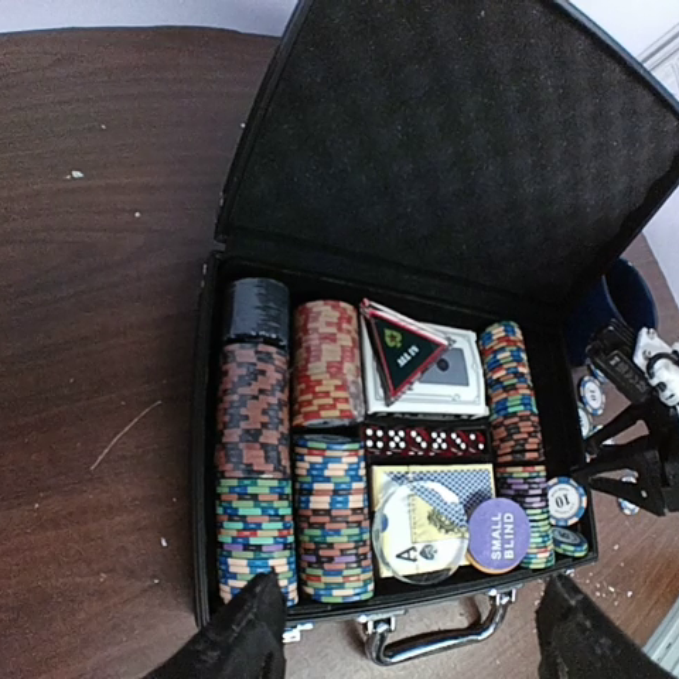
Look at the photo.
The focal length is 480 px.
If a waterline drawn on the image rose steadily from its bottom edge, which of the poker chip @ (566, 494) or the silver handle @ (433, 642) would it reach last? The poker chip.
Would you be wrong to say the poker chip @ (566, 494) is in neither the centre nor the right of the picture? Yes.
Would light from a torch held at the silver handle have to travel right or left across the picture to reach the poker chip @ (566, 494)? Right.
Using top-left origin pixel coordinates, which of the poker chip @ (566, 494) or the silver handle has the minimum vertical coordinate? The poker chip.
